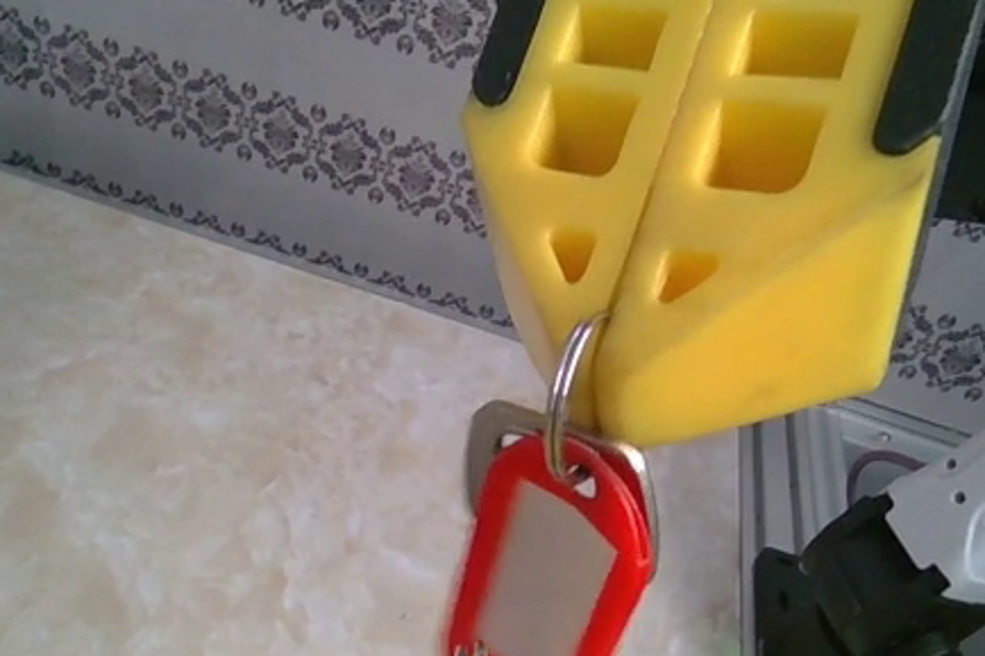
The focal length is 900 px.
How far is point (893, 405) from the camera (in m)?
0.777
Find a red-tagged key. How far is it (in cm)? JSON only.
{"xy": [557, 561], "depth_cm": 10.1}
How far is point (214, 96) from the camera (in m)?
0.738
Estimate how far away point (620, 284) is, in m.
0.092
